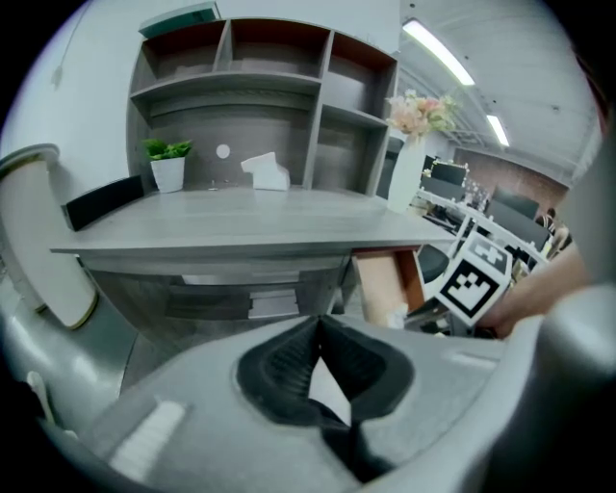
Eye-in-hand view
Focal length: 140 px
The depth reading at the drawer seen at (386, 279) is 33.6 centimetres.
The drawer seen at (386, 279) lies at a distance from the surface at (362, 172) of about 45.3 centimetres.
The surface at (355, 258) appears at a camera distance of 27.1 centimetres.
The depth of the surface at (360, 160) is 54.7 centimetres.
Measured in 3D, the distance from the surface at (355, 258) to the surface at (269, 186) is 30.4 centimetres.
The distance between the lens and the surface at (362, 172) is 56.3 centimetres.
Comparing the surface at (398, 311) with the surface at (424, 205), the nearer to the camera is the surface at (398, 311).
